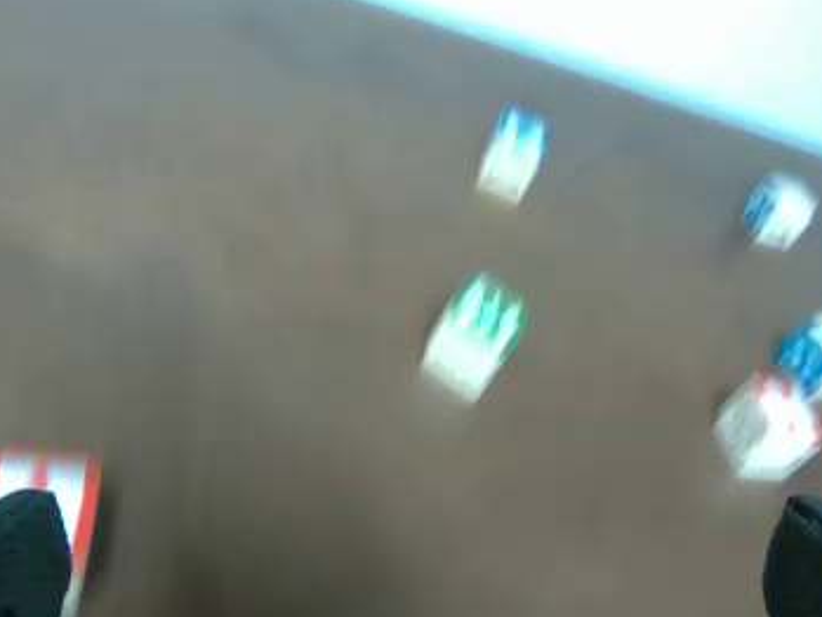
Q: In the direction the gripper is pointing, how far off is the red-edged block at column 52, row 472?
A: 9.5cm
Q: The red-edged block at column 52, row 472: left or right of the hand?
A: Left
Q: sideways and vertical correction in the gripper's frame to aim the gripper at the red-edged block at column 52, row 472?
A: Left 10.0cm, down 7.4cm
